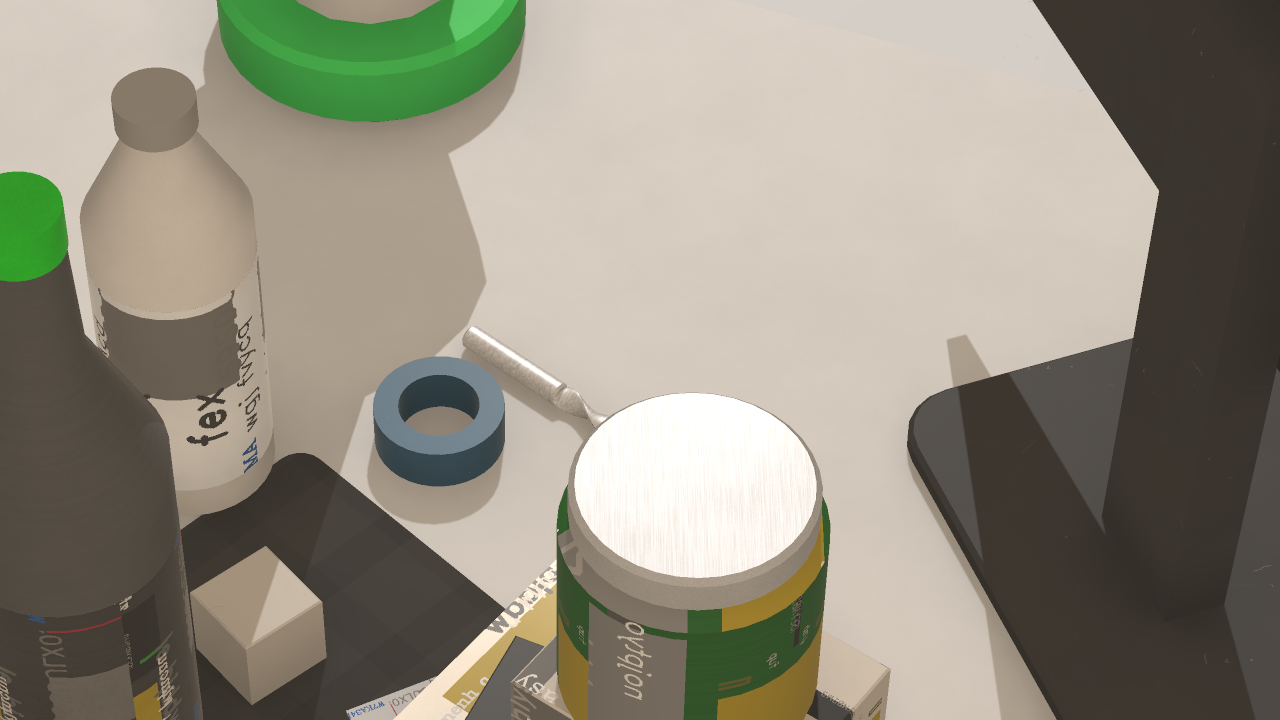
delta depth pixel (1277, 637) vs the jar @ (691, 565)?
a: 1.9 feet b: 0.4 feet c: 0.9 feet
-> c
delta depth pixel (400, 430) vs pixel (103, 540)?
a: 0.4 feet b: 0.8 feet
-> b
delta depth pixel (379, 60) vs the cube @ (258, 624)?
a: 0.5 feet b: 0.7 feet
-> b
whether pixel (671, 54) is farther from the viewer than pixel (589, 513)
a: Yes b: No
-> a
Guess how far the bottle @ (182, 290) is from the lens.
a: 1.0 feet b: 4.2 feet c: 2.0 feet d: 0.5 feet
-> b
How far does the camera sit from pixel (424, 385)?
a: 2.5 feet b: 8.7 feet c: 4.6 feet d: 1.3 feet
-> c
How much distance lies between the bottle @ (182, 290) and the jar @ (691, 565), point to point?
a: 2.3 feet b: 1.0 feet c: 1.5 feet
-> b
